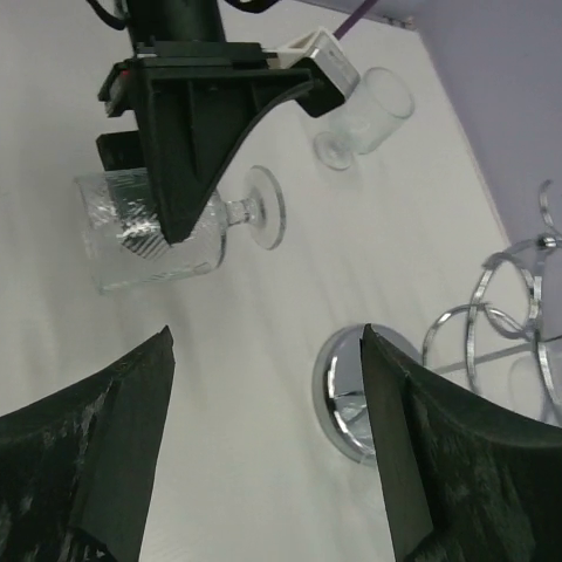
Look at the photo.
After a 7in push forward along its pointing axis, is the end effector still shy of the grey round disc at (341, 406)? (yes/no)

no

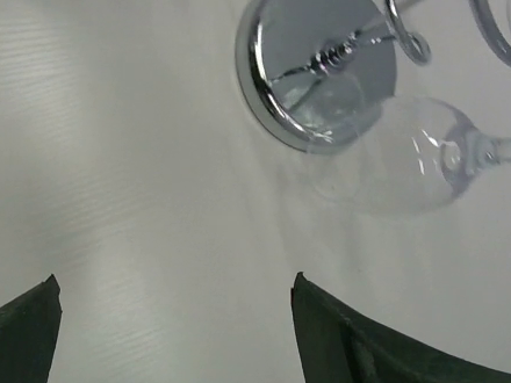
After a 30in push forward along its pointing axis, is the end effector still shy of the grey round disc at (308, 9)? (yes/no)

no

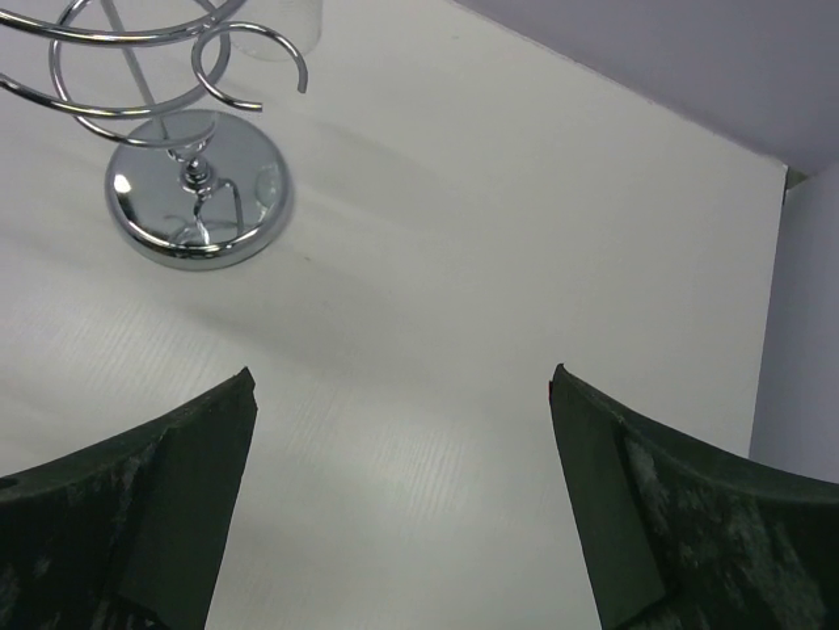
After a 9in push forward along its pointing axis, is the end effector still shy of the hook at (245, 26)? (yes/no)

no

